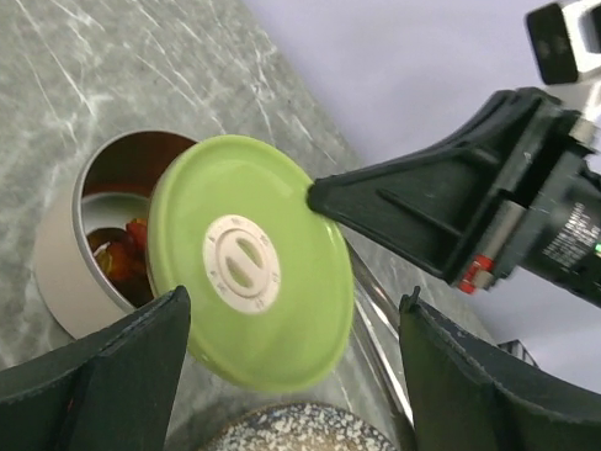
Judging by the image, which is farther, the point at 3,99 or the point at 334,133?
the point at 334,133

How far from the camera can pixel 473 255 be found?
0.742 feet

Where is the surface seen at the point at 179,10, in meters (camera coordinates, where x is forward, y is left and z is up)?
(0.425, 0.105, 0.186)

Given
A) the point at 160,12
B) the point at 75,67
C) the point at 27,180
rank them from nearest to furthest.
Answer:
the point at 27,180
the point at 75,67
the point at 160,12

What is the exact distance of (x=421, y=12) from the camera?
497 mm

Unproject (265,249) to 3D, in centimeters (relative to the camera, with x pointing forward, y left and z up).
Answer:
(21.5, 1.6, -1.1)

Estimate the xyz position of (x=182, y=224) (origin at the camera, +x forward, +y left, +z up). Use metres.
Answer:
(0.183, 0.044, 0.000)

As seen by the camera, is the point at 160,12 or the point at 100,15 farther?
the point at 160,12

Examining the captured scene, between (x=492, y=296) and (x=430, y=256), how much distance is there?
439 millimetres

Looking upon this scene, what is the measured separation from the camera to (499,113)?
23.3 centimetres

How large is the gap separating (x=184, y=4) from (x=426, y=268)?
334 millimetres

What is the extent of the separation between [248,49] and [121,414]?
0.43 metres

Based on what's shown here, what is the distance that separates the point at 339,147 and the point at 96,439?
459mm

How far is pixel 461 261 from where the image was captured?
0.23 m

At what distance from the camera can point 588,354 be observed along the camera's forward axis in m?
0.62

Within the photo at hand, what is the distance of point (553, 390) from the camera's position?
0.07 m

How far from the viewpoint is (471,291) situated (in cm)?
23.1

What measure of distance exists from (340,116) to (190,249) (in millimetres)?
435

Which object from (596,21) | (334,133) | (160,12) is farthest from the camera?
(334,133)

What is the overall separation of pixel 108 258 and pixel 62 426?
0.510 feet

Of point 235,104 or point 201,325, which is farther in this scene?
point 235,104

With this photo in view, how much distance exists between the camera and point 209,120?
0.39 m

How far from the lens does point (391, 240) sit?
247 millimetres
